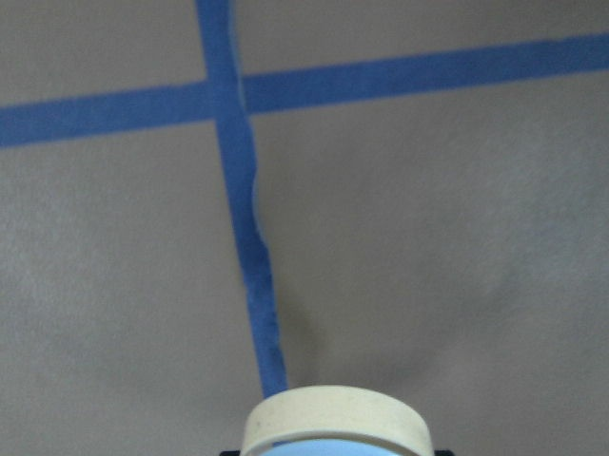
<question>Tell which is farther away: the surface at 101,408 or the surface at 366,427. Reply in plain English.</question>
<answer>That would be the surface at 101,408.</answer>
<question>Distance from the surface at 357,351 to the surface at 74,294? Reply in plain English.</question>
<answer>Straight line: 106 millimetres.</answer>
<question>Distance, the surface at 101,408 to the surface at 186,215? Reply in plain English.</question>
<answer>Approximately 92 millimetres.</answer>
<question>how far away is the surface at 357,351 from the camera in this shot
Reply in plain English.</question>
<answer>Looks like 175 millimetres.</answer>
